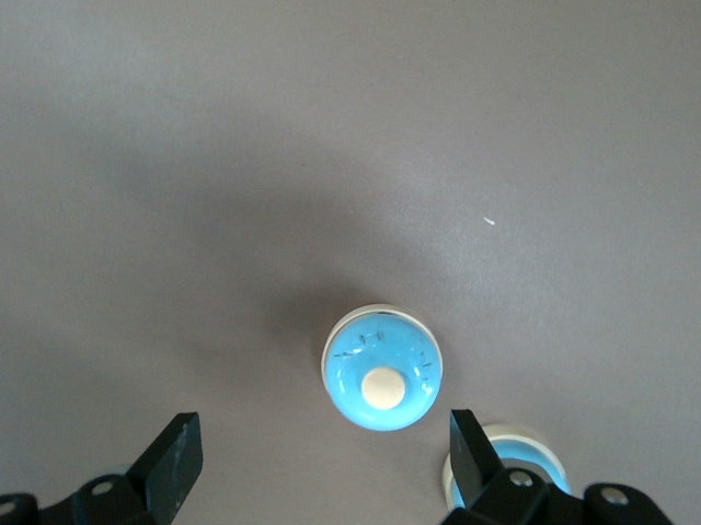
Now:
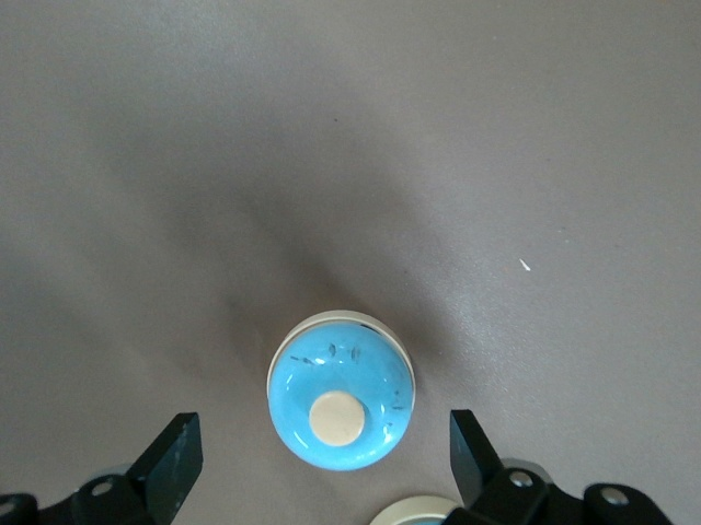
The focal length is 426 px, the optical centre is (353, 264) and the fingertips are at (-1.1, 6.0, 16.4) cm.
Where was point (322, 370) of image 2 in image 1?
[360, 356]
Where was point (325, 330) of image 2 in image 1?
[353, 327]
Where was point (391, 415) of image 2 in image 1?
[424, 372]
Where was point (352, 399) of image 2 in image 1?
[389, 370]
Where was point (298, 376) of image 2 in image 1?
[344, 368]
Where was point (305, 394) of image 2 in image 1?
[353, 378]
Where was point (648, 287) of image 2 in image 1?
[593, 202]
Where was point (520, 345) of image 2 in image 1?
[510, 283]
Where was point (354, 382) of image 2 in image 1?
[387, 357]
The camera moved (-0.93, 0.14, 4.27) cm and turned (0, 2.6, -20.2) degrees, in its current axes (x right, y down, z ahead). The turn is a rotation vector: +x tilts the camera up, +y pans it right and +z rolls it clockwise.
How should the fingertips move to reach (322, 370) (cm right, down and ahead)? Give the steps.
In image 1: (360, 356)
Lens distortion: small
Corrected for the turn = (360, 356) rotated by (0, -2.6, 20.2) degrees = (309, 350)
Disparity in y = 350 - 370 = -20 px
Pixels from centre = 350 - 264 = 86 px
Depth = (focal length · move down - pixels from centre · move ahead) / disparity = (426 · 0.14 - 86 · 4.27) / (-20) = (59.64 - 367.22) / (-20) = -307.58 / (-20) = 15.4 cm
Right of the camera = (x - centre x) · depth / focal length = (322 - 353) · 15.4 / 426 = -1.1 cm
Down from the camera = (y - centre y) · depth / focal length = (370 - 264) · 15.4 / 426 = 3.8 cm
From the fingertips = (right, down, depth) - fingertips = (-1.1, 3.8, 15.4) - (-1.1, 6.0, 16.4) = (0.0, -2.2, -1.0) cm
If I closed now, would that point be between the fingertips? no
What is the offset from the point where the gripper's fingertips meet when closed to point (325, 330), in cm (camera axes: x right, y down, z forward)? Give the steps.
In image 1: (353, 327)
Lens distortion: small
Corrected for the turn = (353, 327) rotated by (0, -2.6, 20.2) degrees = (312, 320)
Disparity in x = 312 - 325 = -13 px
Pixels from centre = 312 - 353 = -41 px
Depth = (focal length · move right - pixels from centre · move ahead) / disparity = (426 · (-0.93) - (-41) · 4.27) / (-13) = (-396.18 - (-175.07)) / (-13) = -221.11 / (-13) = 17.0 cm
Right of the camera = (x - centre x) · depth / focal length = (325 - 353) · 17.0 / 426 = -1.1 cm
Down from the camera = (y - centre y) · depth / focal length = (330 - 264) · 17.0 / 426 = 2.6 cm
From the fingertips = (right, down, depth) - fingertips = (-1.1, 2.6, 17.0) - (-1.1, 6.0, 16.4) = (0.0, -3.4, 0.6) cm
If I closed now, would that point be between the fingertips? no
